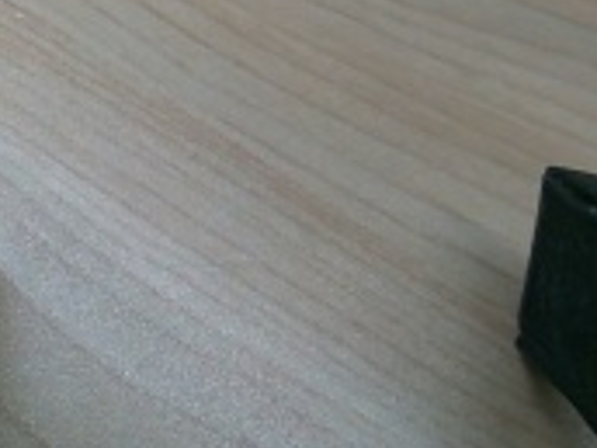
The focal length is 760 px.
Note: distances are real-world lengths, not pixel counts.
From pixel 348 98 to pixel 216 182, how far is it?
0.026m

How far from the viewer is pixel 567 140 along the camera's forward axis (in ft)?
0.404

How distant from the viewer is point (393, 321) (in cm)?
10.7

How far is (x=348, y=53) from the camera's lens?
0.412ft

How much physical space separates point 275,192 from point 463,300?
0.030 metres

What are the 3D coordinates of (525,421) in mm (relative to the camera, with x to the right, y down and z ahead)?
(28, 25, 104)

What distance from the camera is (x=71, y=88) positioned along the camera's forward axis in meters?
0.116

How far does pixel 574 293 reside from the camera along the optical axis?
0.282 feet

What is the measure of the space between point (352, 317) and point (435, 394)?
1.4 centimetres

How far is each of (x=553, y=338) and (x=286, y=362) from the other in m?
0.032

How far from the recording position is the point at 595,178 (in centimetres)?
9.0

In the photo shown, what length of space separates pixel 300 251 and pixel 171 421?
3.0cm

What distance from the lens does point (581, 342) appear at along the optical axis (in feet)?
0.281

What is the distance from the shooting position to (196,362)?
101 millimetres

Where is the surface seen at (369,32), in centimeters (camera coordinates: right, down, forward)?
(1.1, -3.2, 12.8)

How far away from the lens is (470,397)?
4.10 inches

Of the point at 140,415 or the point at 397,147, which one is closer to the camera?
the point at 140,415

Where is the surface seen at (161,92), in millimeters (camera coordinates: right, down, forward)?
(-22, -21, 118)

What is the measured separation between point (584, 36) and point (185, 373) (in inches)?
3.42
